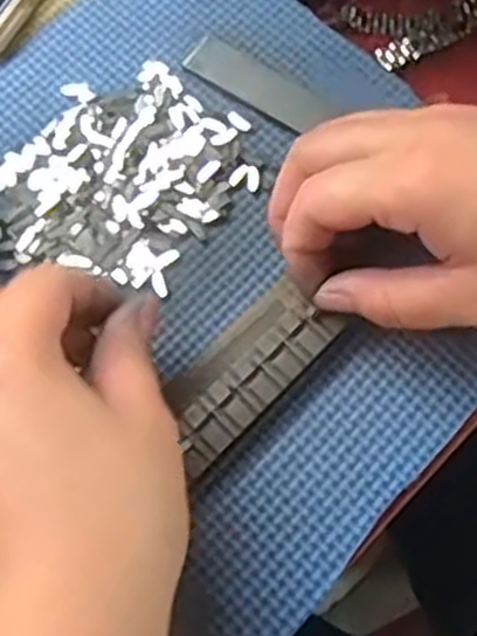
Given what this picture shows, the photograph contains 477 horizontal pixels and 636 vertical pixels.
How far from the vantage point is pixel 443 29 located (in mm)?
374

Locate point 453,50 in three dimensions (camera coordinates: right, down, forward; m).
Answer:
(0.090, -0.112, 0.374)

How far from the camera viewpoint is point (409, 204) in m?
0.27

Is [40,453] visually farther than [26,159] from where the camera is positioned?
No

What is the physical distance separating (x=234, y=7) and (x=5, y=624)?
25.6cm

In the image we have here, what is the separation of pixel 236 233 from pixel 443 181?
10.3 centimetres

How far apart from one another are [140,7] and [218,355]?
15.9 centimetres

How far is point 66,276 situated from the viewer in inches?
11.17

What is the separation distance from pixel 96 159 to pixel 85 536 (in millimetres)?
164

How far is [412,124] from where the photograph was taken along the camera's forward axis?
279 millimetres

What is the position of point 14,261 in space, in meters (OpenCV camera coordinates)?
(-0.083, -0.022, 0.348)

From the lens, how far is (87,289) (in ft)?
0.95

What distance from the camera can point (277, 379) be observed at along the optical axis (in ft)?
1.04

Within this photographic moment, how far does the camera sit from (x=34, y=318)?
0.26 metres

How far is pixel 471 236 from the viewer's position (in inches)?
10.58

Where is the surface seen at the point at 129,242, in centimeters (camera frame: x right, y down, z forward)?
(-4.0, -2.8, 34.3)

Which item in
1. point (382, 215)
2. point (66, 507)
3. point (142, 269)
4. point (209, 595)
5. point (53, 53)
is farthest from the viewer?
point (53, 53)

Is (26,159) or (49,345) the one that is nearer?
(49,345)

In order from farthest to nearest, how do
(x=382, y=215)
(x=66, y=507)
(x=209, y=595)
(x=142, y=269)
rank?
1. (x=142, y=269)
2. (x=209, y=595)
3. (x=382, y=215)
4. (x=66, y=507)

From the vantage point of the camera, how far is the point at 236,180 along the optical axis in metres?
0.35

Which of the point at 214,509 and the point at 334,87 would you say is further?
the point at 334,87

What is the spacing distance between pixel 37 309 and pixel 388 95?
17.6cm

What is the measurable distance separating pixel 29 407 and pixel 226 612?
0.11m
